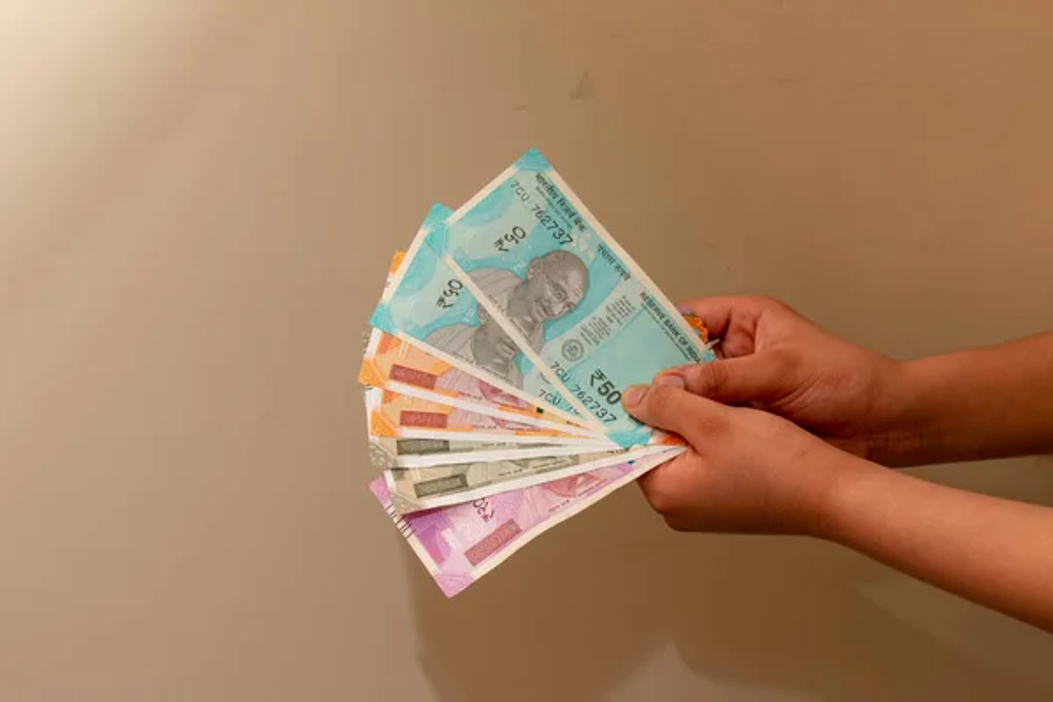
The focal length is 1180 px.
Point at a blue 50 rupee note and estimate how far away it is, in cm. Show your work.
Location: (564, 293)
Edges: (479, 195), (651, 430)
Span in the image = √((651 − 479)² + (430 − 195)²) = 291 px
True span ≈ 13.7 cm
Distance from the camera = focal length × true span ÷ span in the image = 1180 × 13.7 ÷ 291 = 55.6 cm
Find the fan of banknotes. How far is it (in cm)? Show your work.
Location: (511, 371)
Edges: (444, 592), (567, 188)
Span in the image = √((567 − 444)² + (592 − 188)²) = 422 px
True span ≈ 19.7 cm
Distance from the camera = focal length × true span ÷ span in the image = 1180 × 19.7 ÷ 422 = 55.1 cm
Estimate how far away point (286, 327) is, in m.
0.600
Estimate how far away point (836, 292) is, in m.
0.626
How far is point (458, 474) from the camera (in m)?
0.542
